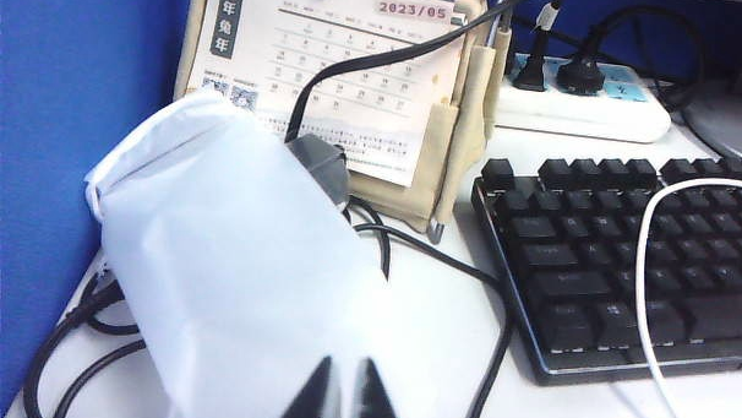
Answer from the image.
Input: Align with the power strip at (625, 112): left or right?
Output: Right.
Input: Is the power strip at (625, 112) still farther away than 70 cm along the line the tool tip is pointing?
Output: Nope.
